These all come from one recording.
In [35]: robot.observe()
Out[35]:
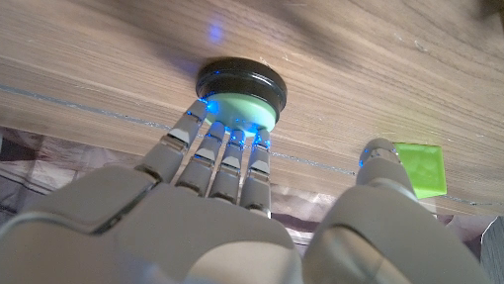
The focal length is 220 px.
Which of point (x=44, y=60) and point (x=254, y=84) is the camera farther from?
point (x=44, y=60)
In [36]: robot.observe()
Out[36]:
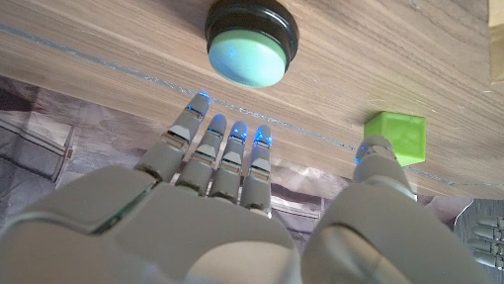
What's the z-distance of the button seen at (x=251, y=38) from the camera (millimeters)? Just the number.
169
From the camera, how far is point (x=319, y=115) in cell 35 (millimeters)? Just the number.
180
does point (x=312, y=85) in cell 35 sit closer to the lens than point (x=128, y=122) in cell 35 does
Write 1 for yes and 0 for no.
1
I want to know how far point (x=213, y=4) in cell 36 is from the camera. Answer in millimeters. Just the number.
181
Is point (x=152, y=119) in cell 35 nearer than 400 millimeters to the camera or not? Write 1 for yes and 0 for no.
1
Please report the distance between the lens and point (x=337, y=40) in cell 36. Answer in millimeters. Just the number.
196
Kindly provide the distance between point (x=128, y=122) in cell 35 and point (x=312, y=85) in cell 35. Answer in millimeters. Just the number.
196
